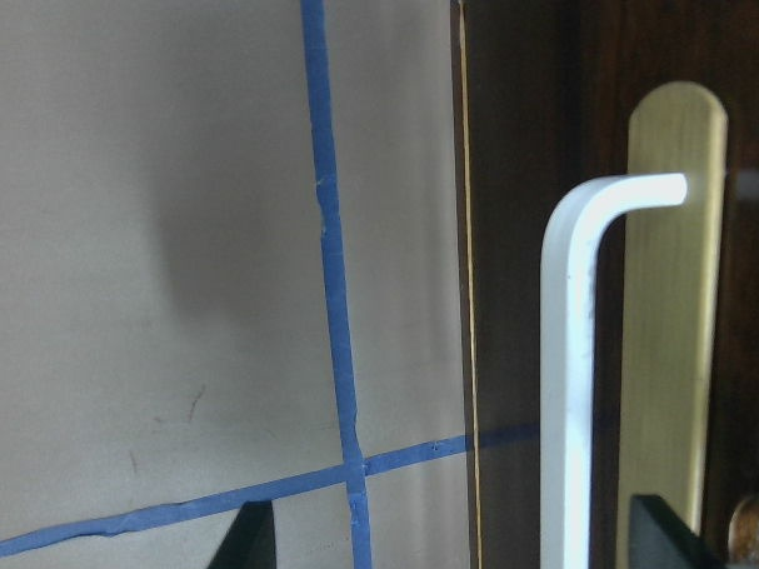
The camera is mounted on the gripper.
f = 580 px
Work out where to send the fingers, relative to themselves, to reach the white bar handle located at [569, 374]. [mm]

29 millimetres right, 41 millimetres up, 11 millimetres back

